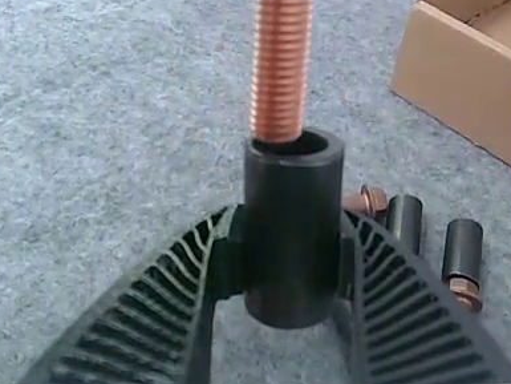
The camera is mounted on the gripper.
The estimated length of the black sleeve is 4.1 cm.
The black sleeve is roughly 2.0 cm across.
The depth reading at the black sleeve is 12.0 cm.
